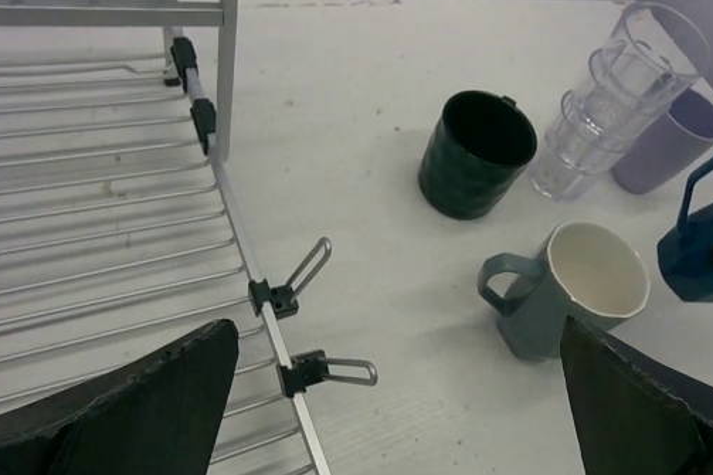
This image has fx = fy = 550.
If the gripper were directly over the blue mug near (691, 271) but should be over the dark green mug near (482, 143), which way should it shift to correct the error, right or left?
left
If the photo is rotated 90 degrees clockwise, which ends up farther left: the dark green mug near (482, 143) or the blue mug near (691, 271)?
the blue mug
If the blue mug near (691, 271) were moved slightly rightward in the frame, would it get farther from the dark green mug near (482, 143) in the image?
yes
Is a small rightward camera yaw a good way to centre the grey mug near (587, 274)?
yes
